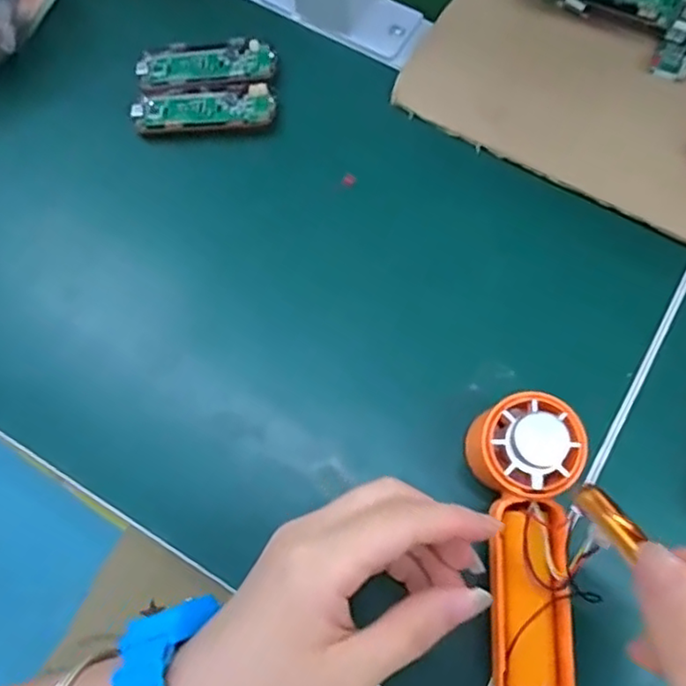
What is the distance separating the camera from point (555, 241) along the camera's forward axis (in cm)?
34.4

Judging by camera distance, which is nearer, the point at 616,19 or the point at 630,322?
the point at 630,322

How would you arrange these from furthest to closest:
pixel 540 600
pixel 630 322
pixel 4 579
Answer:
pixel 4 579 > pixel 630 322 > pixel 540 600

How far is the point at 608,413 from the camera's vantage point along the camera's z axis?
31.2cm

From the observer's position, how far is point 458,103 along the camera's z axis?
1.199 ft

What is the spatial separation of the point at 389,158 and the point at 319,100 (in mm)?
55

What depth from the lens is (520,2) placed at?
14.78 inches

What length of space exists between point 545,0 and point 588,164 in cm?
11.0

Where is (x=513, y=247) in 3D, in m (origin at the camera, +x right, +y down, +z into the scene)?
(0.094, -0.053, 0.344)

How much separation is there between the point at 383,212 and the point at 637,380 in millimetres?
161

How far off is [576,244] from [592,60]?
11.8 centimetres

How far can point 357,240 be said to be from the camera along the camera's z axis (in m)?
0.35

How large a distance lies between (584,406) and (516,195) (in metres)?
0.12

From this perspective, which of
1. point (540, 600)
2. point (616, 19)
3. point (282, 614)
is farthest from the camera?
point (616, 19)

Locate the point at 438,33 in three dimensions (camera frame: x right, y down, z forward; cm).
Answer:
(5.8, -18.7, 37.7)

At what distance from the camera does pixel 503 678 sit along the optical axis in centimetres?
25.5

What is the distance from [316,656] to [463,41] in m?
0.34

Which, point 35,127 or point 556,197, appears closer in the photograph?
point 556,197

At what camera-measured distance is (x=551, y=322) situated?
0.33 m

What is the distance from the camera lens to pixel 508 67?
0.37 m

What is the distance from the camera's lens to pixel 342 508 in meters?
0.24

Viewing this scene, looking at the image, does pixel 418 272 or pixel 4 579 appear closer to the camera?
pixel 418 272

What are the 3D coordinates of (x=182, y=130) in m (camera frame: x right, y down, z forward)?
(-0.092, -0.123, 0.359)
